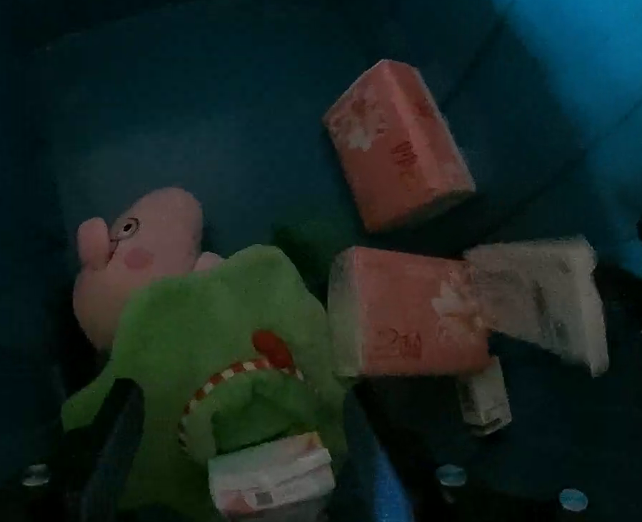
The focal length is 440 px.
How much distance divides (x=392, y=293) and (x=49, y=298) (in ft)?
0.781

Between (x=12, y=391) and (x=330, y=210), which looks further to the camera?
(x=330, y=210)

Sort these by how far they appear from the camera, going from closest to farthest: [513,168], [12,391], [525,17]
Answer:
[12,391] < [525,17] < [513,168]

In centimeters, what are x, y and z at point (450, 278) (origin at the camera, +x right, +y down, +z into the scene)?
(9.5, 1.2, 31.1)

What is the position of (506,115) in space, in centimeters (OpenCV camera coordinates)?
(12.9, -9.8, 26.9)

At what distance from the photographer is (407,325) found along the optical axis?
0.290 metres

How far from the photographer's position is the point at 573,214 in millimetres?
240

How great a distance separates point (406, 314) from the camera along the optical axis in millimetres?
293

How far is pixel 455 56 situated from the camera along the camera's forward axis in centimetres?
29.3

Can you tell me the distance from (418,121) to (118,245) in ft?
0.732

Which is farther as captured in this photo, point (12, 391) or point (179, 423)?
point (179, 423)

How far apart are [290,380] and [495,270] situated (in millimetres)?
155

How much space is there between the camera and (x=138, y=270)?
25.4 centimetres

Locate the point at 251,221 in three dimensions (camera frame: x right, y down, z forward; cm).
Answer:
(-5.5, -3.2, 34.9)

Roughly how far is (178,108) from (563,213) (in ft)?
1.044

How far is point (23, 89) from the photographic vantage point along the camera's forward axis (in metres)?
0.288

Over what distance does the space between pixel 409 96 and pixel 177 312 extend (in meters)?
0.222

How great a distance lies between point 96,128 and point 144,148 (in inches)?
2.10

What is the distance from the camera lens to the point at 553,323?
0.225 metres

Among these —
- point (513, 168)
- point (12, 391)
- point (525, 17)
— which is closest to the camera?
point (12, 391)

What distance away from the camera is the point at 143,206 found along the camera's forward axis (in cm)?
28.8

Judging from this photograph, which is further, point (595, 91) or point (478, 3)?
point (478, 3)

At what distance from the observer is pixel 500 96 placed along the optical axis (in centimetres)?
26.9
